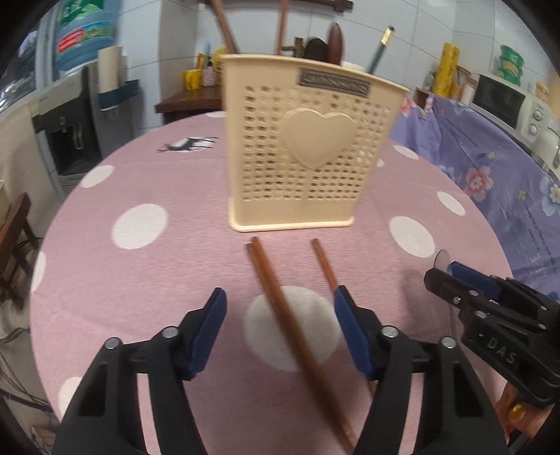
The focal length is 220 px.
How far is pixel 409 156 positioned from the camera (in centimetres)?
42.4

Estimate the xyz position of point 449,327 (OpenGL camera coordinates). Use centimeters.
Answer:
(16.6, -9.0, -14.8)

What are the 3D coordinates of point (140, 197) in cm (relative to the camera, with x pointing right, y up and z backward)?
(-17.8, 4.7, -22.7)

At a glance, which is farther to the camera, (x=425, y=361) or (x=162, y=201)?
(x=162, y=201)

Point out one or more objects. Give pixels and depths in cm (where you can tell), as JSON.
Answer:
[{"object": "water dispenser", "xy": [80, 115]}, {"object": "cream perforated utensil holder", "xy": [308, 157], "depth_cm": 15.6}]

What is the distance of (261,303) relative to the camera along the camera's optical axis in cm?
15.8

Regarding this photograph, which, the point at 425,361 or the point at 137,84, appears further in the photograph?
the point at 137,84

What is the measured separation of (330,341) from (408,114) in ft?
2.750

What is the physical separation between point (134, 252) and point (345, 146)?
8.34 inches

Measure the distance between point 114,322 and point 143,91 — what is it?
0.910 metres

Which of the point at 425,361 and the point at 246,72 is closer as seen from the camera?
the point at 425,361

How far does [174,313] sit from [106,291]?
2.99 inches

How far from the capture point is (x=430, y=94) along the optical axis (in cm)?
74.7

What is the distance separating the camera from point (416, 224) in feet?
0.808

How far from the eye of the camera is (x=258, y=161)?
155mm

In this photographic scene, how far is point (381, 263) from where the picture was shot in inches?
7.74

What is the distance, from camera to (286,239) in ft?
0.674

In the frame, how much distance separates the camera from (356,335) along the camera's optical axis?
0.260ft
